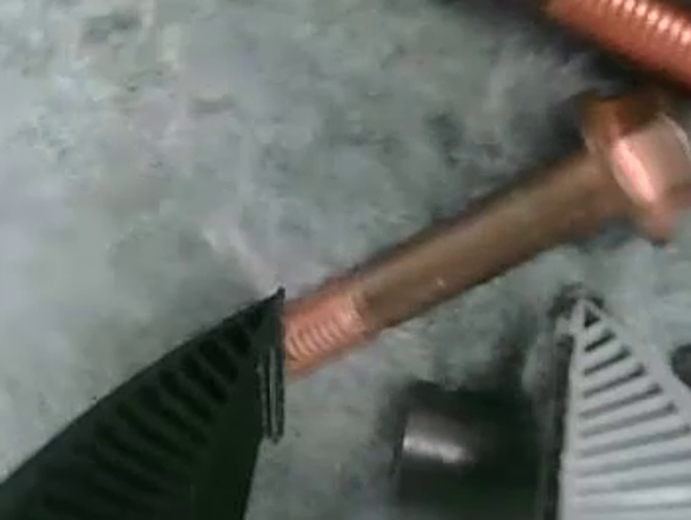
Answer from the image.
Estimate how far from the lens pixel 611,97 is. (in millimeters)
106

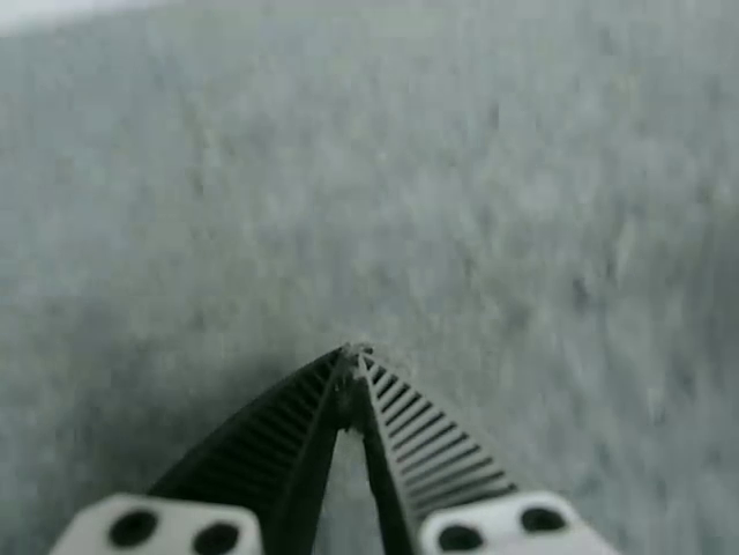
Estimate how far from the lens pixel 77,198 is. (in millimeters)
253

